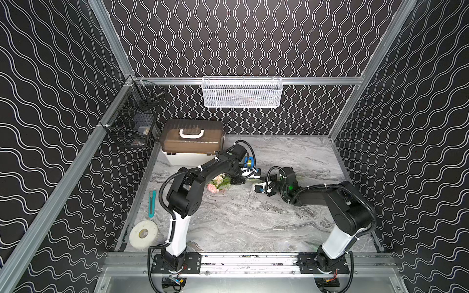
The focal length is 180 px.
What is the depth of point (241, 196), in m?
0.952
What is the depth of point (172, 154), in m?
0.959
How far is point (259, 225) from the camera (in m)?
0.861
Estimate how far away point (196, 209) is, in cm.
57.5
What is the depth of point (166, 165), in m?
1.076
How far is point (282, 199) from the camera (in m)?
0.766
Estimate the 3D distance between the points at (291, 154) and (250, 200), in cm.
40.7
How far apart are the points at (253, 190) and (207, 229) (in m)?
0.286
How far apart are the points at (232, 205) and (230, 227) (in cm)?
11.0
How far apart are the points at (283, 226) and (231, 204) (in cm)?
27.0
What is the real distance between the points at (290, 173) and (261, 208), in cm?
26.8
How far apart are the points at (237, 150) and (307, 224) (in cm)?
48.7
